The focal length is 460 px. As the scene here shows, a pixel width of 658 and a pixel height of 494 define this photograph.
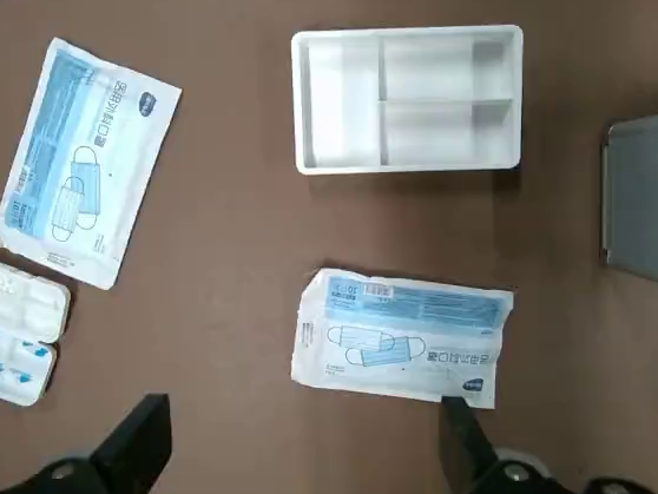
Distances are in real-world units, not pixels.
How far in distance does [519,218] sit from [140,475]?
19.22 inches

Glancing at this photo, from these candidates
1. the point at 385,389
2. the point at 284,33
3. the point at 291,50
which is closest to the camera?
the point at 291,50

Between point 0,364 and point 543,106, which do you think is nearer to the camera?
point 543,106

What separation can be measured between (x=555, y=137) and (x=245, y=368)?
0.444 meters

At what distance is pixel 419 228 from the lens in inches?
20.55

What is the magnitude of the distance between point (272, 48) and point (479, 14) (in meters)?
0.225

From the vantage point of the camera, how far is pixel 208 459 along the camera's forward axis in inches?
22.21

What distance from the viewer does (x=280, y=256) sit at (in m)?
0.529

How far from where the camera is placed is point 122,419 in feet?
1.835

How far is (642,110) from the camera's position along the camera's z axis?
500 mm

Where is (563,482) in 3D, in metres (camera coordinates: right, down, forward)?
(0.292, 0.294, 0.558)

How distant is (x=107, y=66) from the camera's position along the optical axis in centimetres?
50.1

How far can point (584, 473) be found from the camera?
556 mm

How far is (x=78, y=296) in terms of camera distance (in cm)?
54.0

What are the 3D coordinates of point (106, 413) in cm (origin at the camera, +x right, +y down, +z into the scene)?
(-27.4, 20.5, 55.9)

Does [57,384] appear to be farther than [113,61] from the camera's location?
Yes

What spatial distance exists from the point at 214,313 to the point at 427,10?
41.4cm

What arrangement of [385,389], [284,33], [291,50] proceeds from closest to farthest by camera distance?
[291,50] → [284,33] → [385,389]

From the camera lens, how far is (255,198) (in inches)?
20.54

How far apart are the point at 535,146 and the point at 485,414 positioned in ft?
1.051

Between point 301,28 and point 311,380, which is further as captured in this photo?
point 311,380

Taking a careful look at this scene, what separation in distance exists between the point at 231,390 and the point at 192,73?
37.0cm

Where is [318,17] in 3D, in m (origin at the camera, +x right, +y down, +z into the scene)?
(-0.011, -0.248, 0.495)
